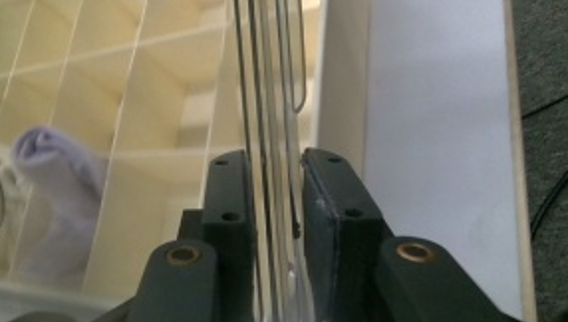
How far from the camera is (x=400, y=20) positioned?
21.8 cm

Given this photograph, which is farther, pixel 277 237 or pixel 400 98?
pixel 400 98

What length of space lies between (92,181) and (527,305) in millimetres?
189

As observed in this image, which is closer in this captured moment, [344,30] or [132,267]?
[344,30]

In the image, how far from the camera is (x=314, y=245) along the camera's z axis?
0.09 meters

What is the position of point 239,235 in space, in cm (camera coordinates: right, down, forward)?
(-0.8, 1.3, 7.6)

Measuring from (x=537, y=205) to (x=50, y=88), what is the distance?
744mm

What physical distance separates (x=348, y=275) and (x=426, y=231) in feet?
0.38

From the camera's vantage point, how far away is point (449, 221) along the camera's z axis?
0.18 m

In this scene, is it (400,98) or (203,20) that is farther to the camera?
(203,20)

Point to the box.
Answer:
(118, 42)

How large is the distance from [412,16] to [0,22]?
0.29 meters

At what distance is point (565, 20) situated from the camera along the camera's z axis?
0.81 metres

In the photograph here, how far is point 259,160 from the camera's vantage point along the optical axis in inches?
4.22

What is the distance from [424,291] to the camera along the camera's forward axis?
6.3cm

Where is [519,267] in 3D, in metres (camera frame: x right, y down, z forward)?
(0.087, 0.039, 0.169)

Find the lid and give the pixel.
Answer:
(261, 42)

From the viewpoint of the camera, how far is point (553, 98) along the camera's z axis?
2.562 feet

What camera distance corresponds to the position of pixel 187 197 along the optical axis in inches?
9.20
